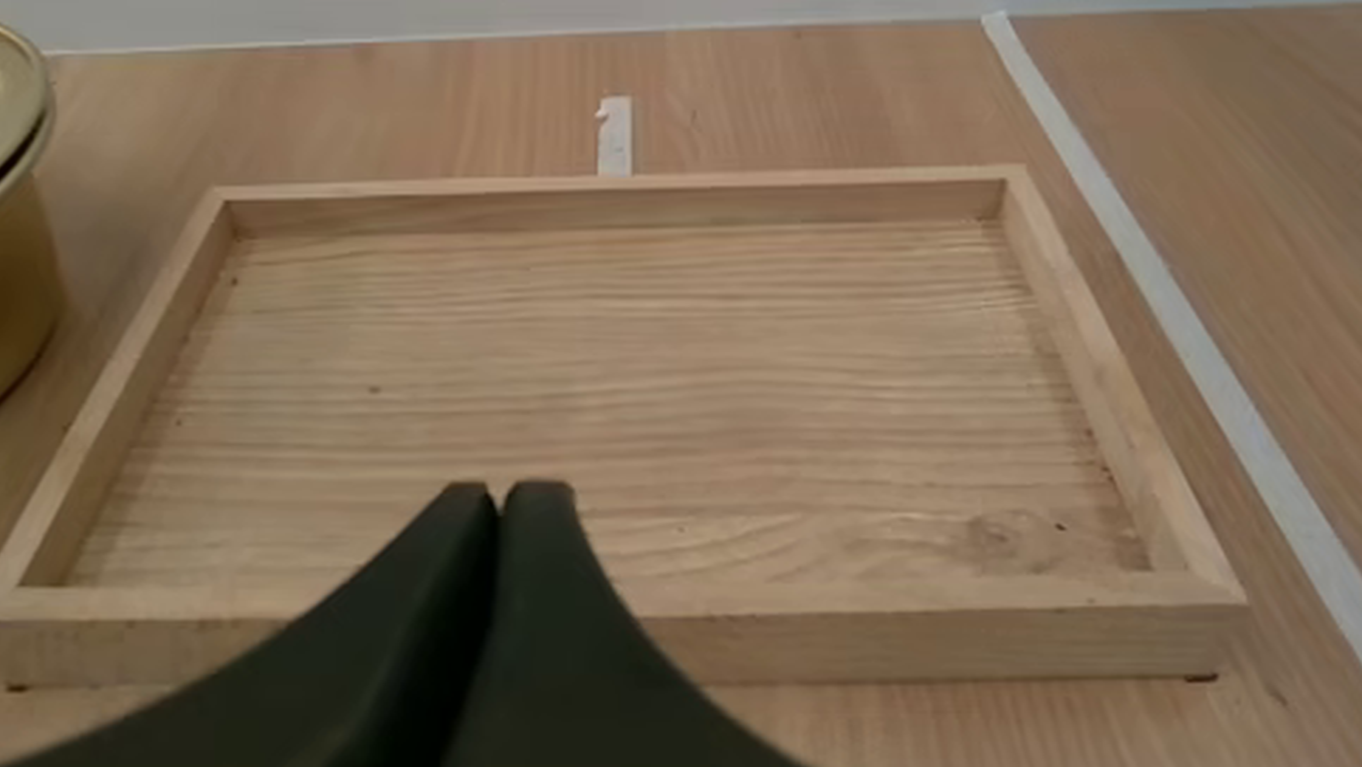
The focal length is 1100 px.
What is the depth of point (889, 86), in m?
0.43
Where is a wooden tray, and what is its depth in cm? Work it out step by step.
Location: (841, 418)
Endpoints: (66, 437), (1151, 420)
Apparent size = sqrt((1151 - 66)^2 + (437 - 420)^2) = 1085 px
Real size ≈ 26.1 cm
Distance from the camera = focal length * real size / apparent size = 1100 * 26.1 / 1085 = 26.5 cm
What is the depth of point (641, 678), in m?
0.07
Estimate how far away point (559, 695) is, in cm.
7.0
